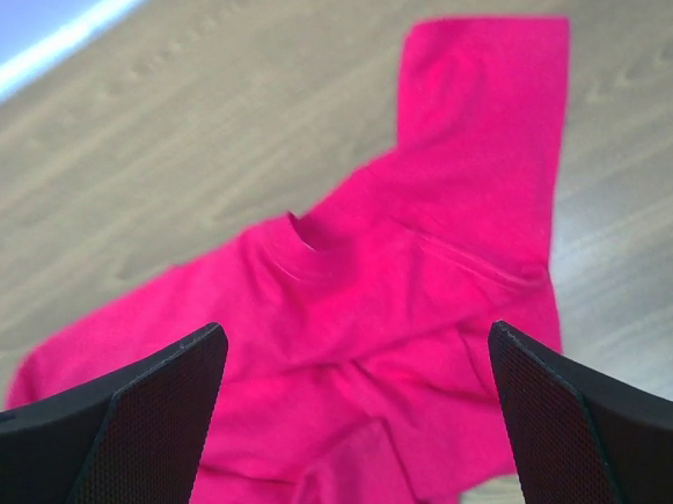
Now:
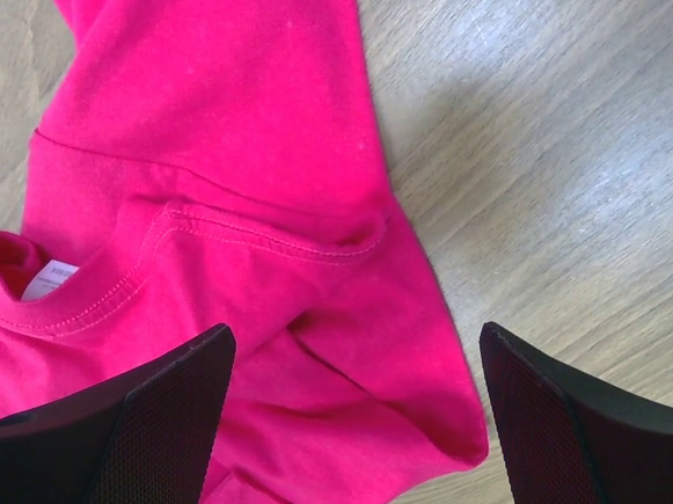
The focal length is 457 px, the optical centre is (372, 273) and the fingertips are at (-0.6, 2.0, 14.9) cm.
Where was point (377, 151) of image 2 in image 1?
[550, 238]
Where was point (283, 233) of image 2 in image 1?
[483, 260]
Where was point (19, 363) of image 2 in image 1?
[262, 294]
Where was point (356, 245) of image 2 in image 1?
[527, 280]
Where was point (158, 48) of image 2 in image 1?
[449, 149]
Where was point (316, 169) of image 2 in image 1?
[511, 236]
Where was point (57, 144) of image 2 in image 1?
[373, 176]
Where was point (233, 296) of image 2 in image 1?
[431, 292]
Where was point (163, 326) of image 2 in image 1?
[375, 298]
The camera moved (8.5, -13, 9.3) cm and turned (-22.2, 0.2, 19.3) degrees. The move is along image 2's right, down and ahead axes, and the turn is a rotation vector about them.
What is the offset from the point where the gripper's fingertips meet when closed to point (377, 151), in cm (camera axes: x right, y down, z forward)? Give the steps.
In image 1: (550, 238)
Lens distortion: small
Corrected for the turn = (550, 238) rotated by (22.2, -0.2, -19.3) degrees = (516, -21)
Disparity in y = -21 - 151 = -172 px
Pixels from centre = -21 - 273 = -294 px
Depth = (focal length * move down - pixels from centre * move ahead) / disparity = (457 * (-13) - (-294) * 9.3) / (-172) = (-5941 - (-2734.2)) / (-172) = -3206.8 / (-172) = 18.6 cm
Right of the camera = (x - centre x) * depth / focal length = (377 - 372) * 18.6 / 457 = 0.2 cm
Down from the camera = (y - centre y) * depth / focal length = (151 - 273) * 18.6 / 457 = -5.0 cm
From the fingertips = (right, down, depth) - fingertips = (0.2, -5.0, 18.6) - (-0.6, 2.0, 14.9) = (0.8, -7.0, 3.7) cm
Is that point where the fingertips would close? no
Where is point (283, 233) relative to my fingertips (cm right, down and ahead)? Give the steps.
In image 1: (483, 260)
Lens distortion: small
Corrected for the turn = (483, 260) rotated by (22.2, -0.2, -19.3) degrees = (450, 33)
Disparity in y = 33 - 233 = -200 px
Pixels from centre = 33 - 273 = -240 px
Depth = (focal length * move down - pixels from centre * move ahead) / disparity = (457 * (-13) - (-240) * 9.3) / (-200) = (-5941 - (-2232)) / (-200) = -3709 / (-200) = 18.5 cm
Right of the camera = (x - centre x) * depth / focal length = (283 - 372) * 18.5 / 457 = -3.6 cm
Down from the camera = (y - centre y) * depth / focal length = (233 - 273) * 18.5 / 457 = -1.6 cm
From the fingertips = (right, down, depth) - fingertips = (-3.6, -1.6, 18.5) - (-0.6, 2.0, 14.9) = (-3.0, -3.6, 3.6) cm
Is that point where the fingertips would close? no
